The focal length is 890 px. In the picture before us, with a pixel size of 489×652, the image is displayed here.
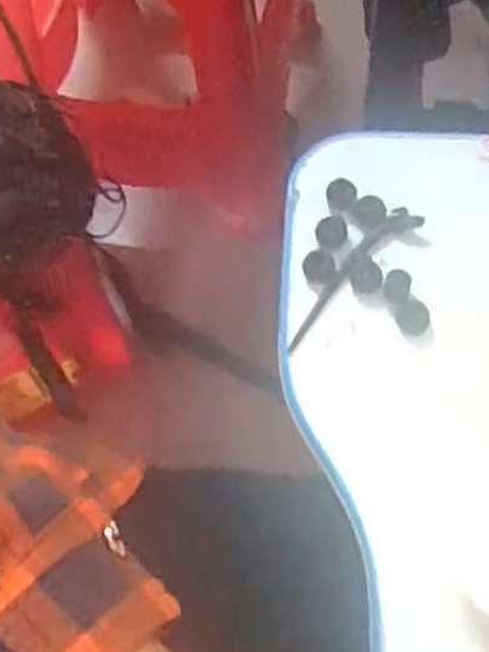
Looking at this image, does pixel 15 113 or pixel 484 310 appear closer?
pixel 484 310

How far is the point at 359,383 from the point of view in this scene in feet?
1.35

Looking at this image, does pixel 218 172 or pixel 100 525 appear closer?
pixel 100 525

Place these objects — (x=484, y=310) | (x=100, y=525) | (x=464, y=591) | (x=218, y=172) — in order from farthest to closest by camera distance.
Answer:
(x=218, y=172), (x=484, y=310), (x=464, y=591), (x=100, y=525)

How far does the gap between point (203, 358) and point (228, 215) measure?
210 mm

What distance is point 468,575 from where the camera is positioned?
0.38m

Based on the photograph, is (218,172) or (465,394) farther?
(218,172)

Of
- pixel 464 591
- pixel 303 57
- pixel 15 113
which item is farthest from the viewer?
pixel 303 57

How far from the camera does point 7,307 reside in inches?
33.06

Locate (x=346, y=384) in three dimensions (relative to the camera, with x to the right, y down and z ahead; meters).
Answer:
(0.047, 0.026, 0.413)

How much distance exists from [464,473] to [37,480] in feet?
0.58

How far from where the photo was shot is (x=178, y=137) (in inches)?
43.09

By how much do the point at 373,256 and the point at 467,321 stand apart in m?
0.06

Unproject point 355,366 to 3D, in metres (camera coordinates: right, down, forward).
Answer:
(0.051, 0.018, 0.415)

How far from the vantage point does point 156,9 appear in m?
1.47

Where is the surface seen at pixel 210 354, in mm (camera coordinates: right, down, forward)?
(-44, 35, 1252)

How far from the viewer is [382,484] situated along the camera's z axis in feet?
1.30

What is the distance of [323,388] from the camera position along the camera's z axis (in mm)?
413

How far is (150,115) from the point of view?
1071mm

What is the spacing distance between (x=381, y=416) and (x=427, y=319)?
1.97 inches

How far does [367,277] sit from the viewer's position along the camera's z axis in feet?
1.41

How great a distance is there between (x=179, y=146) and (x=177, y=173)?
3.7 centimetres

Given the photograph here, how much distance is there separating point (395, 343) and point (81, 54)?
1.10m
